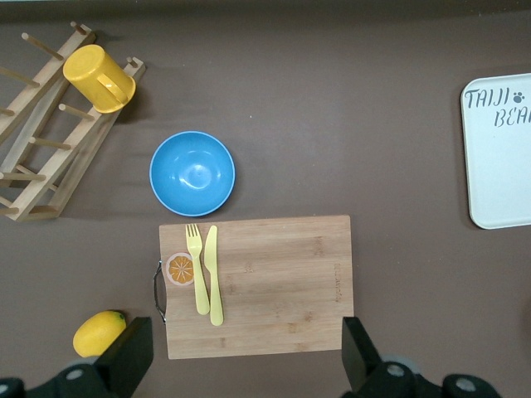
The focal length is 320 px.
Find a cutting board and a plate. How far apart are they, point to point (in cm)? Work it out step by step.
Cutting board: at (284, 267), depth ≈ 55.8 cm
Plate: at (192, 173), depth ≈ 55.2 cm
Difference in the image plane ≈ 22.6 cm
Depth difference = 55.8 - 55.2 = 0.6 cm
Straight-line distance = √(difference in the image plane² + depth difference²) = √(22.6² + 0.6²) = 22.6 cm
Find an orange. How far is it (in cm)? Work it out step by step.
Location: (179, 269)
Edge pixels: (179, 253), (179, 284)
Apparent size = 284 - 253 = 31 px
Physical size ≈ 5.5 cm
Depth = focal length × physical size / apparent size = 320 × 5.5 / 31 = 56.8 cm
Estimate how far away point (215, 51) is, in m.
0.555
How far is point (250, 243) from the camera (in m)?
0.558
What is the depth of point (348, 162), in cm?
56.7
